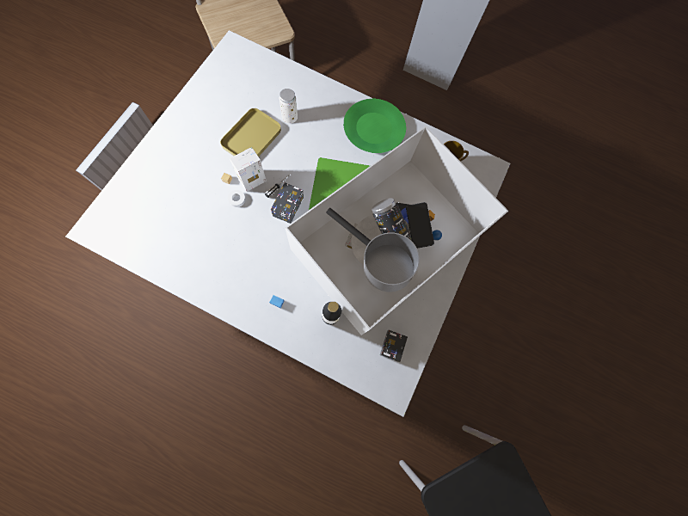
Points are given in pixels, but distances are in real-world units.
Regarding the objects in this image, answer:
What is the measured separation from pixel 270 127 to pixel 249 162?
290 millimetres

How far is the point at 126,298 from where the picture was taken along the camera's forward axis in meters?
2.018

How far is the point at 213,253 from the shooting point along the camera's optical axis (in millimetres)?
1319

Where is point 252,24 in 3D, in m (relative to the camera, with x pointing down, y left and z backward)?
(-1.278, 0.501, -2.017)

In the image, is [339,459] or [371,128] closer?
[371,128]

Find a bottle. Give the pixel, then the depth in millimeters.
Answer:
[331,312], 1087 millimeters

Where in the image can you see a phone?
(420, 224)

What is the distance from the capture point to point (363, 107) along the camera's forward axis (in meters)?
1.516

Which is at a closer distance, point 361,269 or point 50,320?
point 361,269

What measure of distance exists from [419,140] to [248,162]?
613mm

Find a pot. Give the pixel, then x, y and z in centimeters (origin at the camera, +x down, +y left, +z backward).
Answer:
(385,257), at (-0.1, -13.9, -122.5)

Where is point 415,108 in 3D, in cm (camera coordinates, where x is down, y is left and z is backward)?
(-100.7, -48.5, -248.8)

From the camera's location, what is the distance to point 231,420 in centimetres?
188.6

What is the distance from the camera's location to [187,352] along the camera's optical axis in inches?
77.31

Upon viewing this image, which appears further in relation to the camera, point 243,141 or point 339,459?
point 339,459

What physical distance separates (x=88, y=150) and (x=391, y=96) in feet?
6.398

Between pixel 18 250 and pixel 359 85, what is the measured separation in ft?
7.452

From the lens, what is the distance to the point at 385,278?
1201mm

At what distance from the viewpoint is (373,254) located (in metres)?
1.230

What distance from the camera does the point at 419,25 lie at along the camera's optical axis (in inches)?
87.22
